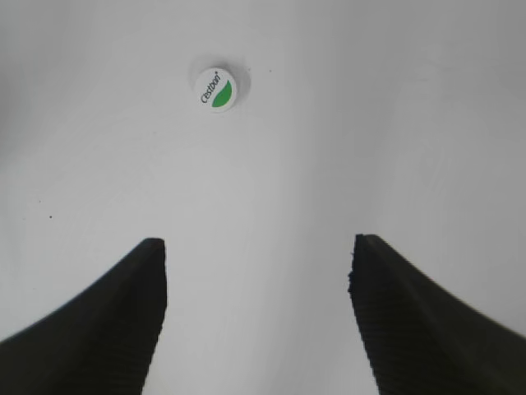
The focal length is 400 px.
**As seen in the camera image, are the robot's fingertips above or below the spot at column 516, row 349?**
above

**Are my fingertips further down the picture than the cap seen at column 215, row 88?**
yes

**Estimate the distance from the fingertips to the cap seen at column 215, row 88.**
18.6 cm

